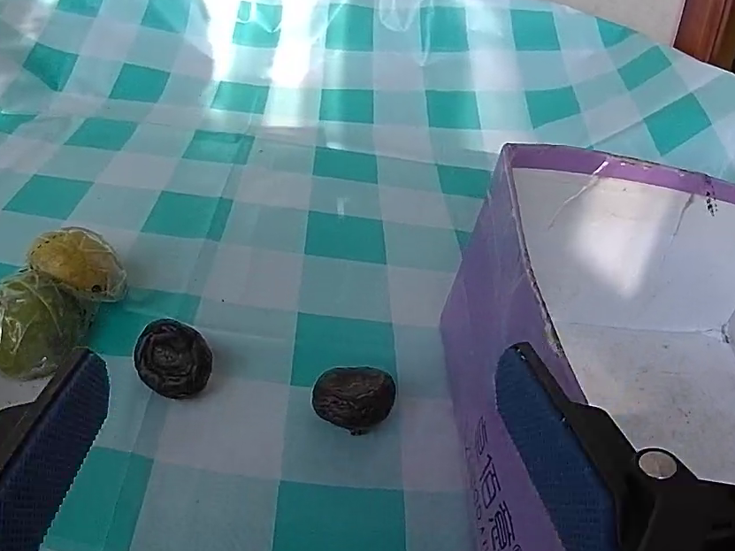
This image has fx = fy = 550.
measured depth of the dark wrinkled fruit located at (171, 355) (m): 0.250
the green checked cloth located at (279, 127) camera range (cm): 53.5
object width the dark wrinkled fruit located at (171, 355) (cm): 3.9
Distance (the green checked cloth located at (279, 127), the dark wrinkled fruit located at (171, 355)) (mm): 325
